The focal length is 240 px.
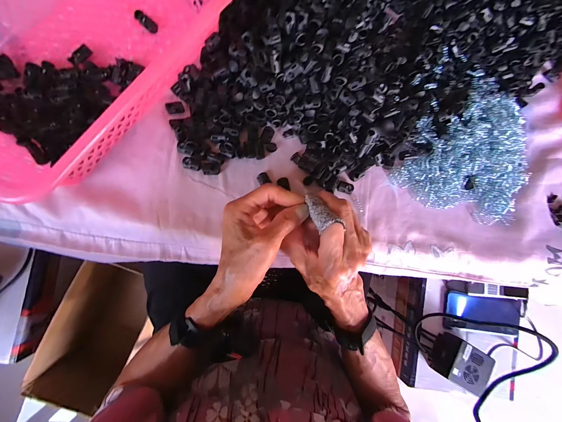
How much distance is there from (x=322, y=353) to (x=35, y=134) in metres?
0.437

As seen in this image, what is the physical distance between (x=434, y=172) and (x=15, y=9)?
517mm

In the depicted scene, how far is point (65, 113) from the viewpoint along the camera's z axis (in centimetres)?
25.3

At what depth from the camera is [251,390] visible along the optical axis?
28.7 cm

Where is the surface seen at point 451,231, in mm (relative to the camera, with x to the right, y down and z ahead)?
(230, 28, 320)

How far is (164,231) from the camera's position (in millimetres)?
267

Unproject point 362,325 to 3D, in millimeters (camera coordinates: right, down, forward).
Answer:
(101, 142, 295)

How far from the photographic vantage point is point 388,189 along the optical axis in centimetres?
31.5

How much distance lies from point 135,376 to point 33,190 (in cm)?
23.0

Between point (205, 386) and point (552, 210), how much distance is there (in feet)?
1.737

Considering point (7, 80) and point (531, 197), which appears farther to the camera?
point (531, 197)

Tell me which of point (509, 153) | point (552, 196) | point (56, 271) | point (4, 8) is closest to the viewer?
point (4, 8)

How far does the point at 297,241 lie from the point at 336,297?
8.3cm

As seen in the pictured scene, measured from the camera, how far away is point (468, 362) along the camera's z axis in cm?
41.9

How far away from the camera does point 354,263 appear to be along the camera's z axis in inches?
8.47

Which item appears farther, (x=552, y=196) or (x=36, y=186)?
(x=552, y=196)

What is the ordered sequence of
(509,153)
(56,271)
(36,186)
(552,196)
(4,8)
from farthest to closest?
(56,271) > (552,196) > (509,153) > (4,8) > (36,186)

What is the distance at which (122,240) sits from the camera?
27.7 centimetres

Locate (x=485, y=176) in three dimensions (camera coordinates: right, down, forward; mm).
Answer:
(271, -46, 315)

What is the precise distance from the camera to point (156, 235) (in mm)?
270

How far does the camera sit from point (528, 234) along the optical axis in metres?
0.327

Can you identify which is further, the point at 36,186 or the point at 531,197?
the point at 531,197

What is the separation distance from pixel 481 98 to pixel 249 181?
0.330 metres
